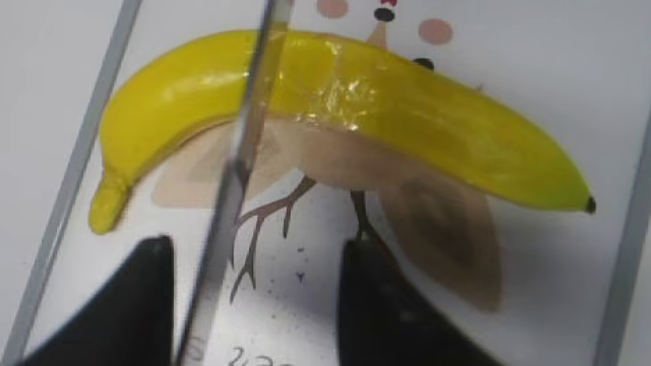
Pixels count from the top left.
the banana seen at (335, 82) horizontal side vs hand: Right.
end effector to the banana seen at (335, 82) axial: 0.13 m.
